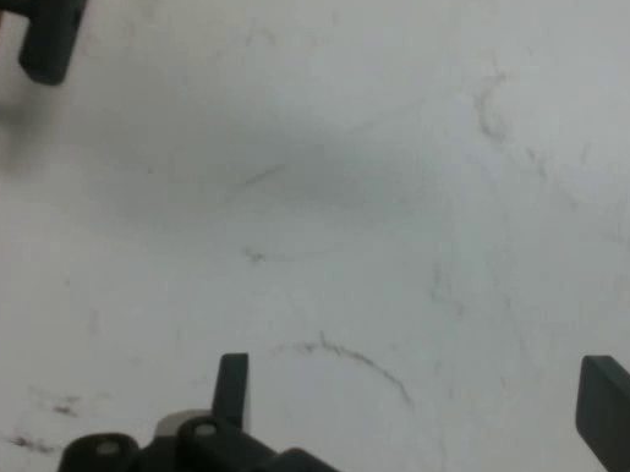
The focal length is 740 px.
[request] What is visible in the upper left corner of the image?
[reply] A dark, blunt-ended object
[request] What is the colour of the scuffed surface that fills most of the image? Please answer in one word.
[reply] White
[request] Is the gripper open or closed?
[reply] The gripper is open.
[request] Okay, the spot at pixel (171, 198) versus the point @ (54, 16): which one's closer to the camera? Reply in plain English.
[reply] The point @ (54, 16), I think.
[request] Is the spot at pixel (144, 151) less than 720 millimetres away from where the picture was taken?
[reply] yes
